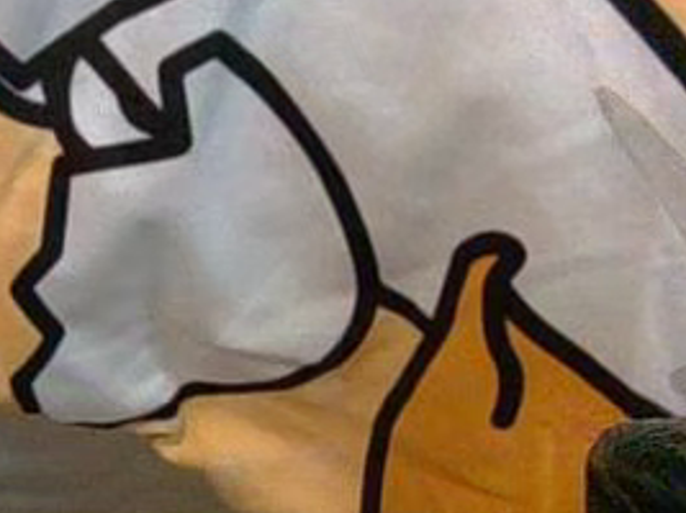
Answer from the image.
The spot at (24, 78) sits 25 centimetres from the camera.
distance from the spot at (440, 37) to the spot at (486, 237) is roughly 5 centimetres
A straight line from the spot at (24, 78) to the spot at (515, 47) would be 11 centimetres long.
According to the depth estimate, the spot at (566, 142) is 24 centimetres from the camera.
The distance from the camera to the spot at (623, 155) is 24 centimetres.
